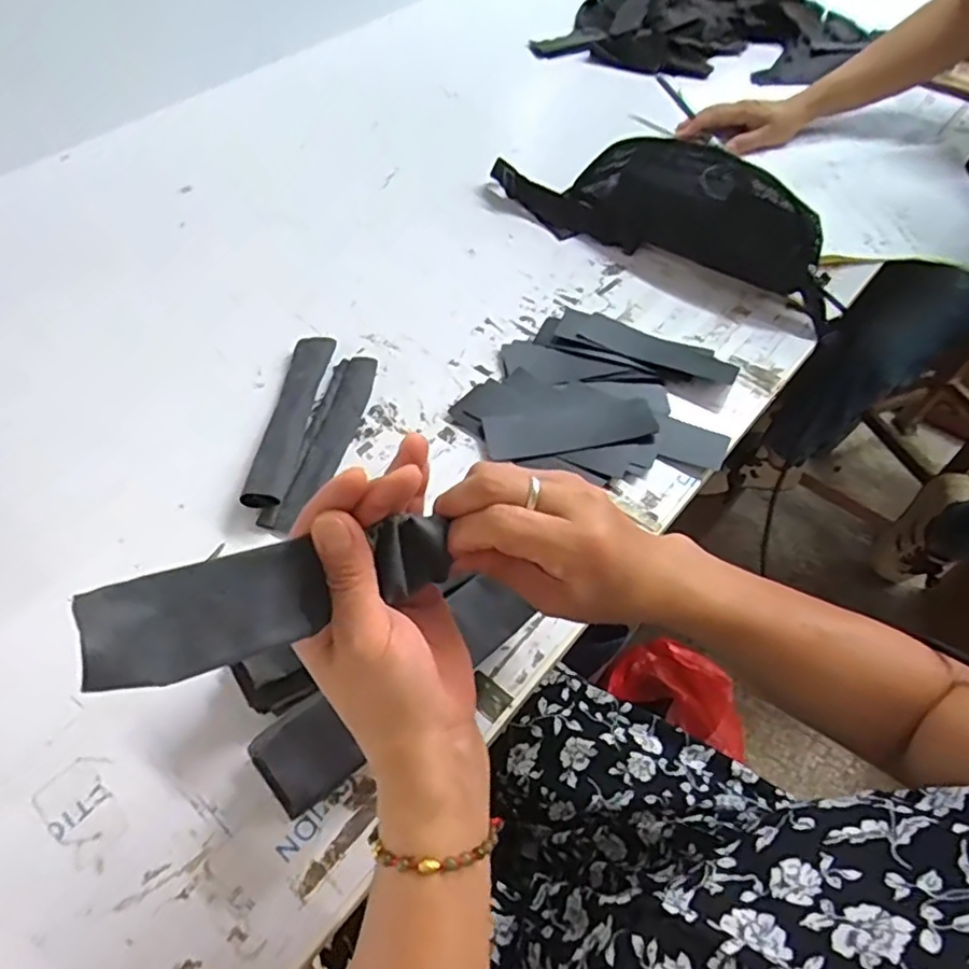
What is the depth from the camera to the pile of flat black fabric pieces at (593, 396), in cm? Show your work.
Edge pixels: (457, 401), (725, 457)
Physical span across the line of sight ≈ 24.7 cm
Apparent span = √((725 - 457)² + (457 - 401)²) = 274 px
Focal length ≈ 660 px
Depth = focal length · physical span / apparent span = 660 · 24.7 / 274 = 59.5 cm
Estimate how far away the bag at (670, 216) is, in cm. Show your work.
Edge pixels: (490, 173), (838, 304)
Physical span across the line of sight ≈ 38.7 cm
Apparent span = √((838 - 490)² + (304 - 173)²) = 372 px
Depth = focal length · physical span / apparent span = 660 · 38.7 / 372 = 68.7 cm
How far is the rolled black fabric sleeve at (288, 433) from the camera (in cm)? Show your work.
Edge pixels: (320, 337), (259, 508)
Physical span across the line of sight ≈ 15.3 cm
Apparent span = √((320 - 259)² + (508 - 337)²) = 182 px
Depth = focal length · physical span / apparent span = 660 · 15.3 / 182 = 55.5 cm
